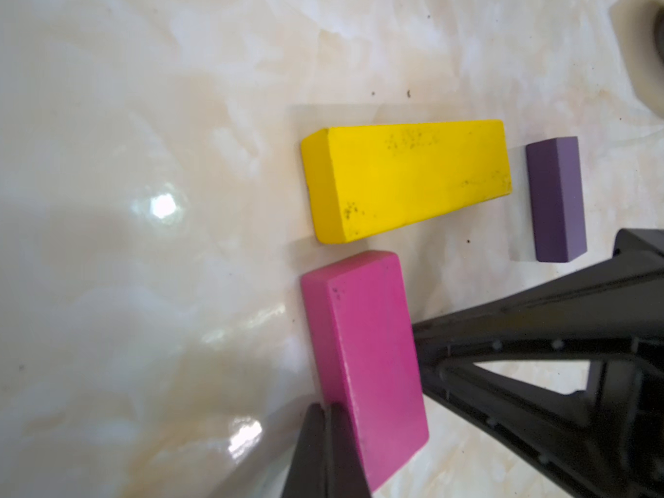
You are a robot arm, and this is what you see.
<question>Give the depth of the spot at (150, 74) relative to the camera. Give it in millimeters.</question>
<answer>75 millimeters</answer>
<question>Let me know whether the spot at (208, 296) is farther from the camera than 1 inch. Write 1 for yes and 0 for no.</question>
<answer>1</answer>
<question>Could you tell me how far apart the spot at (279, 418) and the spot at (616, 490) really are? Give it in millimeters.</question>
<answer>90 millimeters</answer>
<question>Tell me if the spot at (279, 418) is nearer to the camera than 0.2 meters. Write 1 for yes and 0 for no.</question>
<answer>1</answer>
